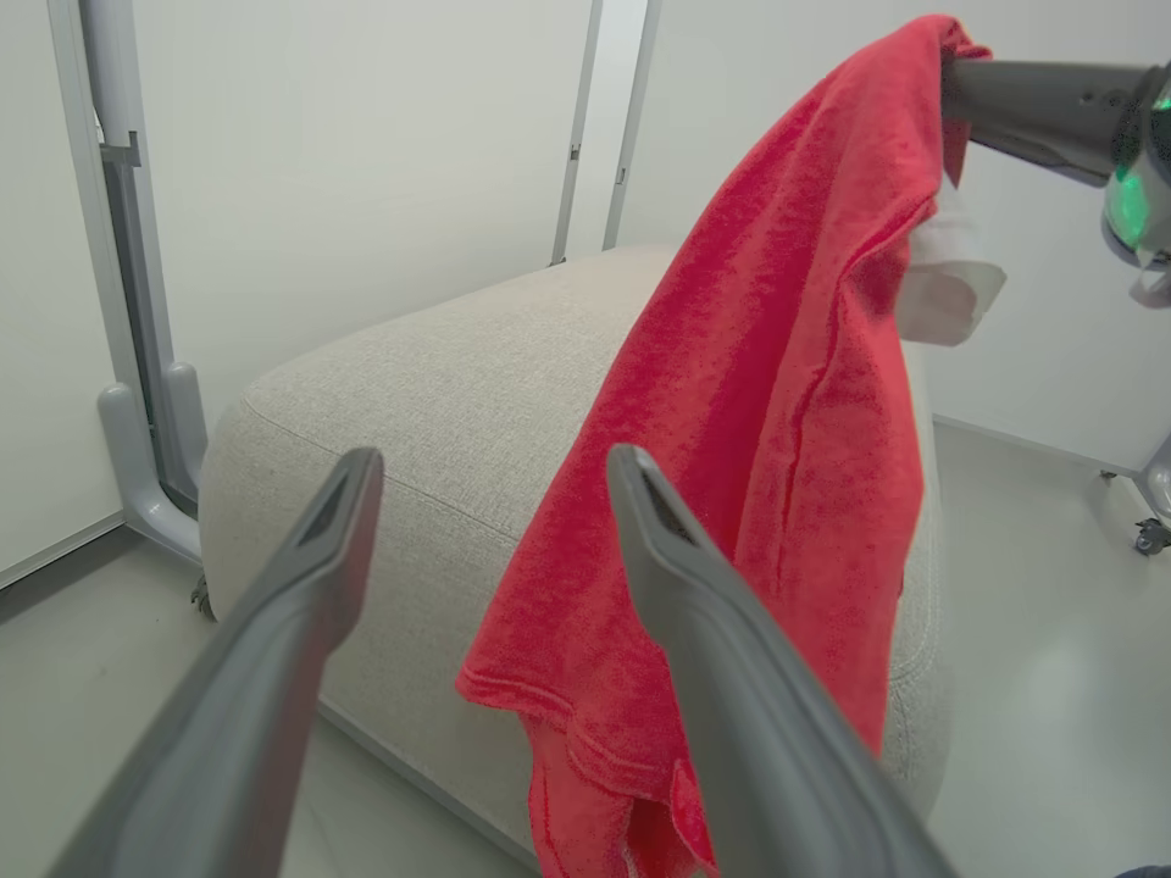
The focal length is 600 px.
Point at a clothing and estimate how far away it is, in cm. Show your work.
Position in the image: (770, 367)
Edge pixels: (585, 419), (923, 475)
Apparent span = √((923 − 585)² + (475 − 419)²) = 343 px
Actual span ≈ 11.1 cm
Depth = focal length × actual span / apparent span = 600 × 11.1 / 343 = 19.4 cm
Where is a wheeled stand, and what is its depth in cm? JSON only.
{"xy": [1159, 487], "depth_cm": 107.0}
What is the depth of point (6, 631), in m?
0.640
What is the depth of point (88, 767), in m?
0.526
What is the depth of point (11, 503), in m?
0.601
